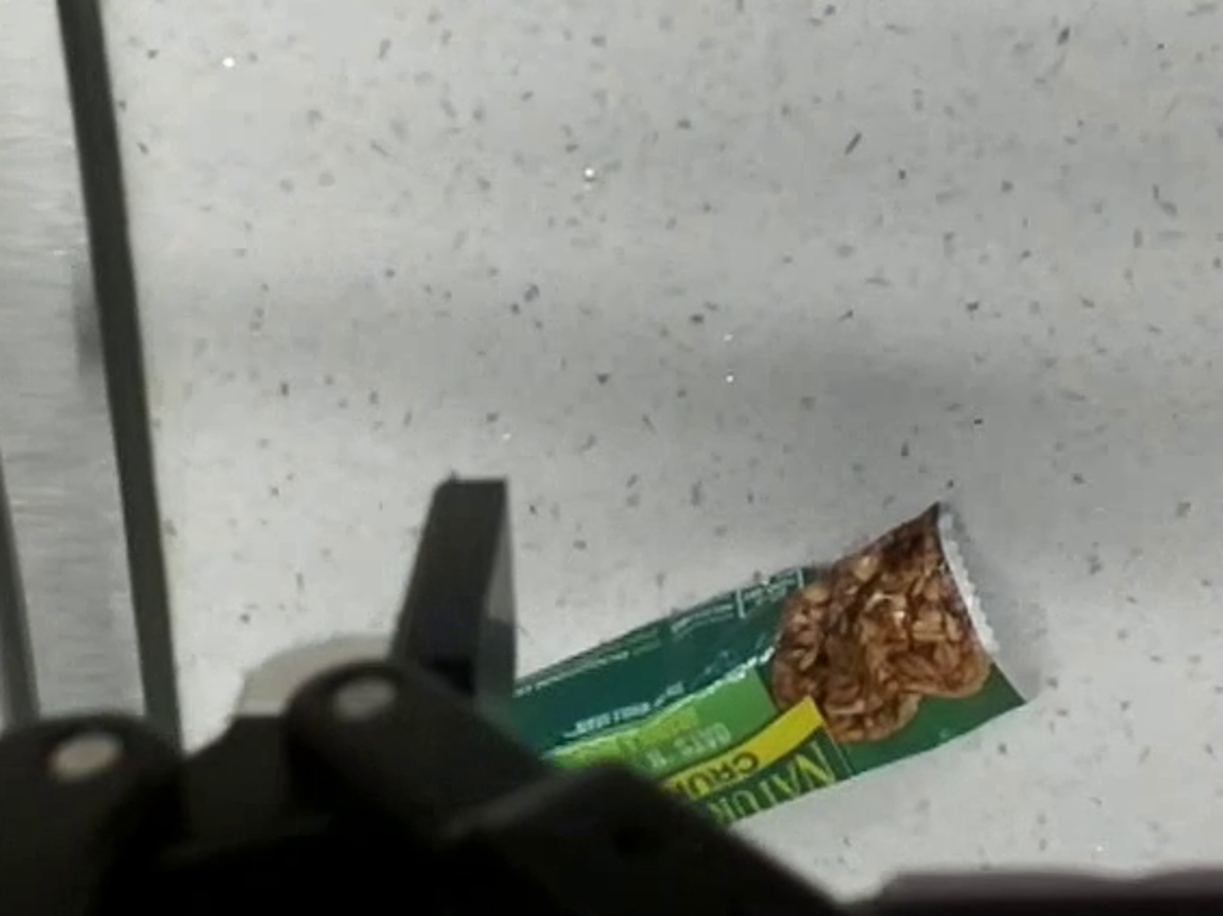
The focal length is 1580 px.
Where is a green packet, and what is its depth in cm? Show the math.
Location: (822, 675)
Edges: (721, 596), (802, 794)
Size in the image = √((802 - 721)² + (794 - 596)²) = 214 px
Actual size ≈ 4.1 cm
Distance = focal length × actual size / size in the image = 1580 × 4.1 / 214 = 30.3 cm
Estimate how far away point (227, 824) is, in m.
0.109
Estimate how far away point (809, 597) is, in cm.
29.7
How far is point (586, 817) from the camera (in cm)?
9.3
